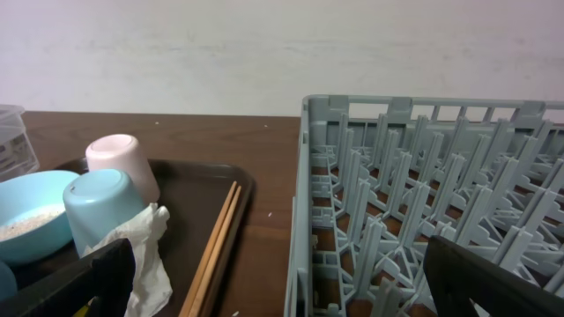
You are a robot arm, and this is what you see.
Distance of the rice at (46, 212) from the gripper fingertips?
Around 37 cm
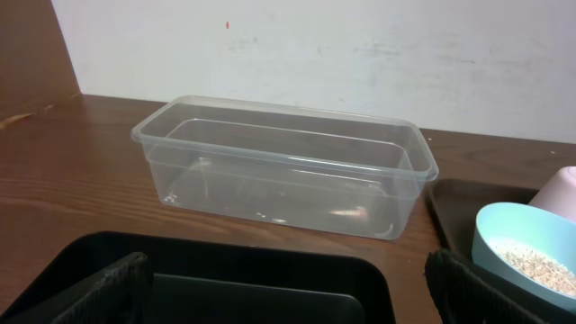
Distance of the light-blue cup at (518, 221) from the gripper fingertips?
Around 33 cm
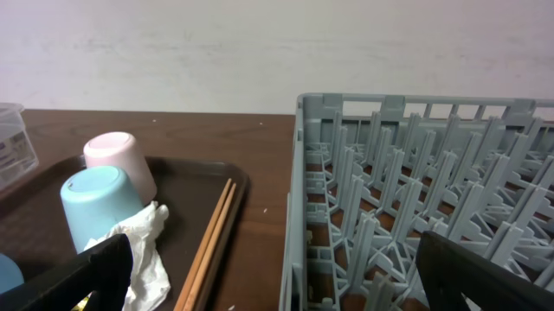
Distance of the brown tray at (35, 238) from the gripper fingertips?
Around 35 cm
